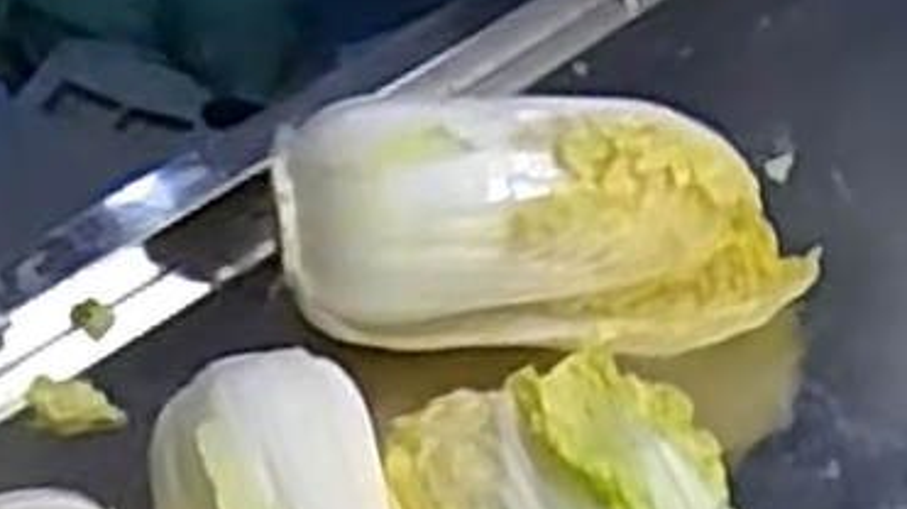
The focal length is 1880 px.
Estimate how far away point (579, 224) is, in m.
0.475
